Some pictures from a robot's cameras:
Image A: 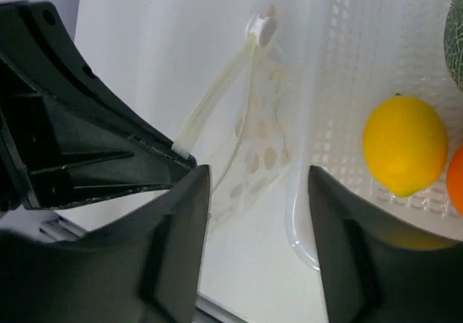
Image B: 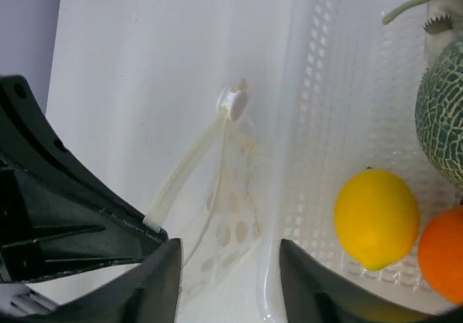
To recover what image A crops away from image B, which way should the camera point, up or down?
Up
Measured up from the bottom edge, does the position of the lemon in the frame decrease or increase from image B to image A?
Increase
